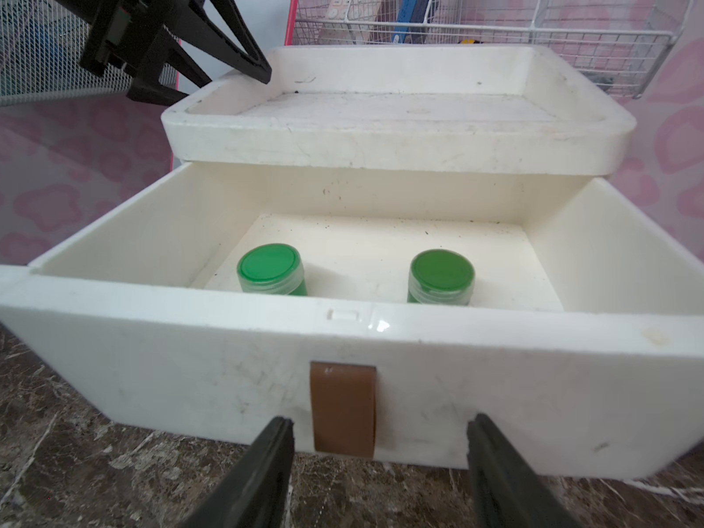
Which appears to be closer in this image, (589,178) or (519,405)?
(519,405)

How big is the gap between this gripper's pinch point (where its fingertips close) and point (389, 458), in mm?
36

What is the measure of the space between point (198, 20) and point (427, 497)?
14.61 inches

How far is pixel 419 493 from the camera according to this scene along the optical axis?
0.241 metres

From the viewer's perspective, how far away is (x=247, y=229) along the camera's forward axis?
244 mm

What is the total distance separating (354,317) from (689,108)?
0.523 metres

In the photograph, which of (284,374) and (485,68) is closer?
(284,374)

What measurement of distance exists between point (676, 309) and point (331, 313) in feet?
0.400

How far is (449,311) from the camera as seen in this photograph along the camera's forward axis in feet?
0.272

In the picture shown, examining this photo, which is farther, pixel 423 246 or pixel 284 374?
pixel 423 246

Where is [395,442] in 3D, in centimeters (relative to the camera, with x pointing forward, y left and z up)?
(11.2, -1.7, -6.4)

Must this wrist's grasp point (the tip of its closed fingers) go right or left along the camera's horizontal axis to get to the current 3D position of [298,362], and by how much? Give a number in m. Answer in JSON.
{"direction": "left", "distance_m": 0.024}

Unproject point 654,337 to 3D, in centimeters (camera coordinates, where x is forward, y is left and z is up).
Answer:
(7.2, -8.1, -1.8)

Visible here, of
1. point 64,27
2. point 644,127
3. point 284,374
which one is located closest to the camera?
point 284,374

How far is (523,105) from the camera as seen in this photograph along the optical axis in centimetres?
24.3

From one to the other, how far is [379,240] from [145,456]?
0.923ft

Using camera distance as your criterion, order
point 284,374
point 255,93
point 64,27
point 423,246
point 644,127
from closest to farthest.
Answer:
point 284,374, point 423,246, point 255,93, point 644,127, point 64,27

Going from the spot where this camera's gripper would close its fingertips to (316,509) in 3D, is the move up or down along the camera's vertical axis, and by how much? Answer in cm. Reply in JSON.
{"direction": "down", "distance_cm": 13.3}

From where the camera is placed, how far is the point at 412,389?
9.2cm

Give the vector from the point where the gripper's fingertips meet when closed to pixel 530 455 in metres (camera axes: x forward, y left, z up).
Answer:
(0.011, -0.059, -0.016)

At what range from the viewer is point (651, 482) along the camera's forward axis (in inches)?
8.97

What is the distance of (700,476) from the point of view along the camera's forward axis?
22.7cm

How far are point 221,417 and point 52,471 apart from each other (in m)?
0.286

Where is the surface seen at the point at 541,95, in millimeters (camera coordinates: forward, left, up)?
(233, -157, 130)

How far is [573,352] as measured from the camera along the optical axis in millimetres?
73

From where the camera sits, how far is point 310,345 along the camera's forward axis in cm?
8.7

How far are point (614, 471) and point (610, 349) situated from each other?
0.073m
